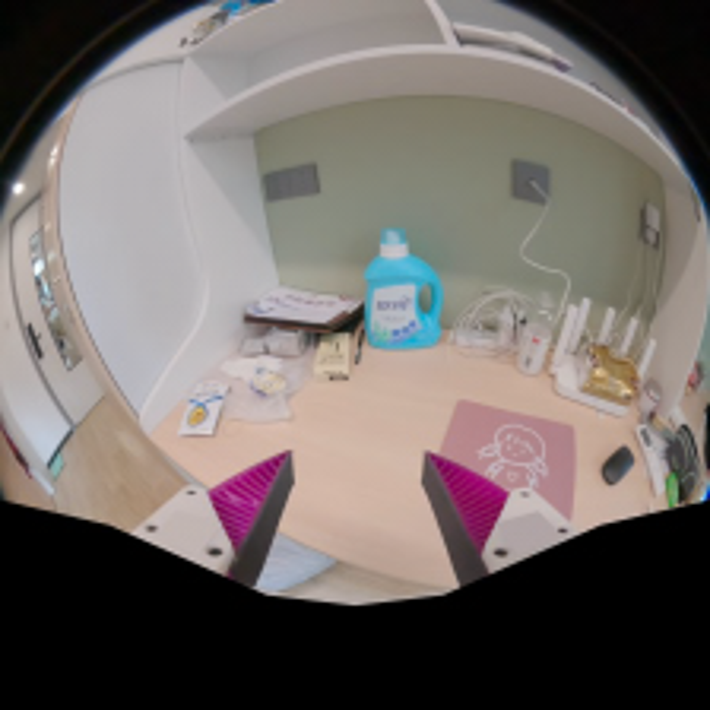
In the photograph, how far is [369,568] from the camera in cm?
28.1

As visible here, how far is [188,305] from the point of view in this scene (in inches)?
22.27

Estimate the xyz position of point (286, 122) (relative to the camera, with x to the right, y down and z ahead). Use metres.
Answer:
(-0.182, -0.615, 0.517)

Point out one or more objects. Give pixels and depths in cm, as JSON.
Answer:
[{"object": "blue detergent bottle", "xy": [397, 296], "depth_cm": 58.1}, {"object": "light wooden desk", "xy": [366, 429], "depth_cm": 48.1}, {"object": "pink mouse mat", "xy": [508, 445], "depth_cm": 40.8}]

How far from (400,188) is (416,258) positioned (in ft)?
0.58

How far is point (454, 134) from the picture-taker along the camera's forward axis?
1.385 feet

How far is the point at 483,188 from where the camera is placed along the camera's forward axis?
0.47m

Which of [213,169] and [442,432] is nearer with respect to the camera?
[442,432]

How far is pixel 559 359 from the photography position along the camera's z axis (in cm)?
48.7

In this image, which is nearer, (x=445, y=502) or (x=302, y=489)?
(x=445, y=502)

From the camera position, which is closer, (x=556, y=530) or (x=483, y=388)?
(x=556, y=530)

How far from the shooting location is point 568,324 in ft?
1.45

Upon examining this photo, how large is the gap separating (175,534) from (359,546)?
0.33 m

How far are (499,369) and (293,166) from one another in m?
0.72

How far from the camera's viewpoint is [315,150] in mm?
553

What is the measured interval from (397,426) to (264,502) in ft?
1.32

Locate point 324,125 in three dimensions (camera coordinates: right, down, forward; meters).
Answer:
(-0.075, -0.564, 0.502)

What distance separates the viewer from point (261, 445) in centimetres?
46.8
